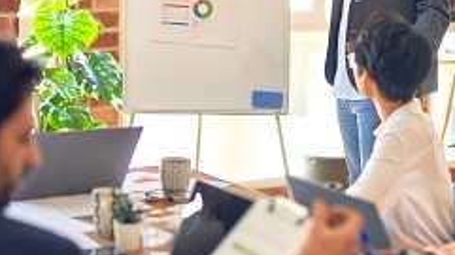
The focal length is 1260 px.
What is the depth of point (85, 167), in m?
3.287
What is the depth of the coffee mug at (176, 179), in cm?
334.0
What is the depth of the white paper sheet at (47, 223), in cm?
306.2
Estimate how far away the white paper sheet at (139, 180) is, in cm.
357.9
